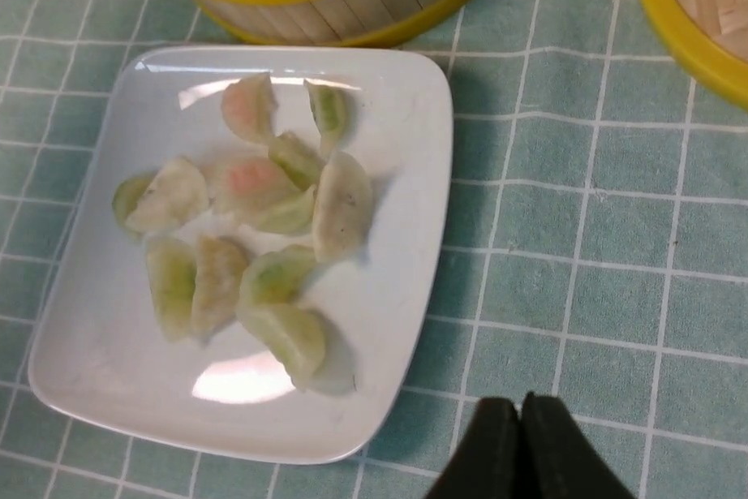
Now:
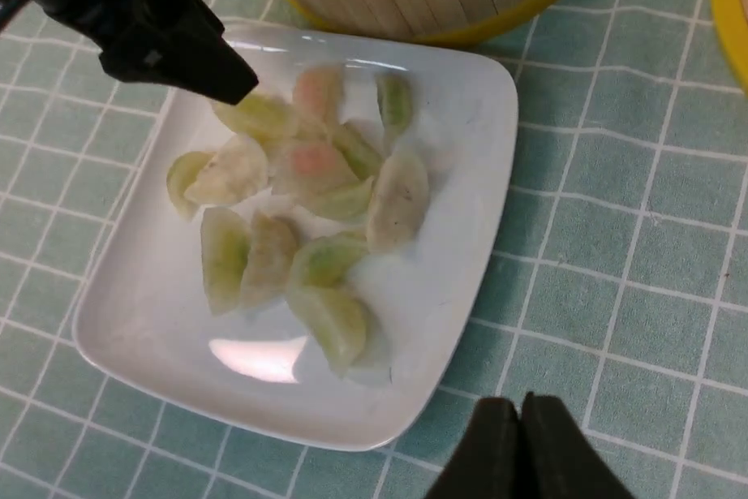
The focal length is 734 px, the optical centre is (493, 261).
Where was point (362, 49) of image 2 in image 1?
[288, 59]
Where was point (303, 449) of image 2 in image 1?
[274, 467]
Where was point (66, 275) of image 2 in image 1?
[19, 321]
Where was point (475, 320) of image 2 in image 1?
[432, 317]
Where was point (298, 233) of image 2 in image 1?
[245, 251]
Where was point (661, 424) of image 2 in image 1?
[627, 398]
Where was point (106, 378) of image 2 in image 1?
[70, 420]
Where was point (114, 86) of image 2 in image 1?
[47, 124]
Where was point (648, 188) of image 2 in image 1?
[590, 166]
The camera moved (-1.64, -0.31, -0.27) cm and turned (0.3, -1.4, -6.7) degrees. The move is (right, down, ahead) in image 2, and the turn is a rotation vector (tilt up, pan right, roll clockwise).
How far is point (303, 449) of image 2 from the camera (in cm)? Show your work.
In image 1: (274, 467)
Lens distortion: small
With the camera's turn undone = (274, 467) rotated by (-0.3, 1.4, 6.7) degrees = (271, 444)
Parallax in x = 271 - 303 = -32 px
Pixels from centre = 271 - 493 = -222 px
Depth = (focal length * move right - pixels from centre * move ahead) / parallax = (734 * (-1.64) - (-222) * (-0.27)) / (-32) = (-1203.76 - 59.94) / (-32) = -1263.7 / (-32) = 39.5 cm
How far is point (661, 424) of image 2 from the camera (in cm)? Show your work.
In image 1: (627, 398)
Lens distortion: small
With the camera's turn undone = (627, 398) rotated by (-0.3, 1.4, 6.7) degrees = (628, 418)
Parallax in x = 628 - 661 = -33 px
Pixels from centre = 628 - 493 = 135 px
Depth = (focal length * move right - pixels from centre * move ahead) / parallax = (734 * (-1.64) - 135 * (-0.27)) / (-33) = (-1203.76 - (-36.45)) / (-33) = -1167.31 / (-33) = 35.4 cm
